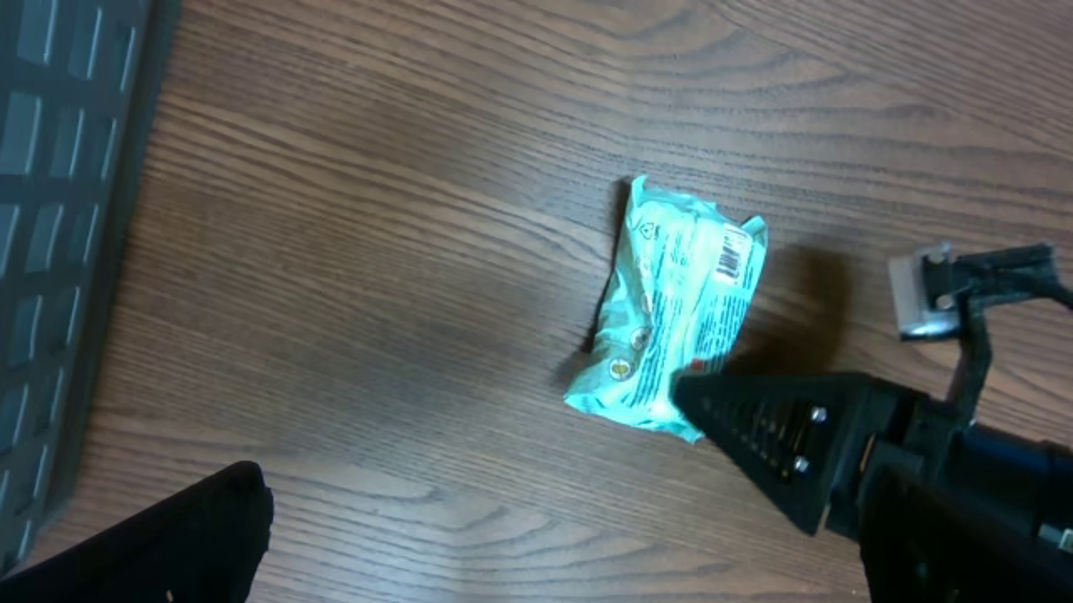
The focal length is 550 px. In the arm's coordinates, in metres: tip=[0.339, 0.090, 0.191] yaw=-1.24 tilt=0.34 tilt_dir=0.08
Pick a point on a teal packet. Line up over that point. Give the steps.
Teal packet: at (688, 257)
Spot straight below the gripper: (504, 320)
Error right in the image: about 0.090 m
Error up in the image: about 0.036 m
Image right, in the arm's axes = (cos(yaw), sin(yaw)) = (cos(-1.24), sin(-1.24)) = (0.325, -0.946)
Image up, in the arm's axes = (-sin(yaw), cos(yaw)) = (0.946, 0.325)
Move = error right * image right + error up * image up = 0.090 * (0.325, -0.946) + 0.036 * (0.946, 0.325) = (0.063, -0.073) m
Target = tip + move = (0.339, 0.090) + (0.063, -0.073) = (0.402, 0.017) m
Distance to move = sqrt(0.063^2 + (-0.073)^2) = 0.096 m
Lined up already (within 0.02 m)? 0.096 >= 0.02, so no
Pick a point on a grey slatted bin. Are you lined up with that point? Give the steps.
Grey slatted bin: at (84, 47)
Spot straight below the gripper: (504, 320)
Error right in the image: about -0.150 m
Error up in the image: about 0.111 m
Image right, in the arm's axes = (cos(yaw), sin(yaw)) = (cos(-1.24), sin(-1.24)) = (0.325, -0.946)
Image up, in the arm's axes = (-sin(yaw), cos(yaw)) = (0.946, 0.325)
Move = error right * image right + error up * image up = -0.150 * (0.325, -0.946) + 0.111 * (0.946, 0.325) = (0.056, 0.178) m
Target = tip + move = (0.339, 0.090) + (0.056, 0.178) = (0.395, 0.268) m
Distance to move = sqrt(0.056^2 + 0.178^2) = 0.187 m
Lined up (within 0.02 m)? 0.187 >= 0.02, so no
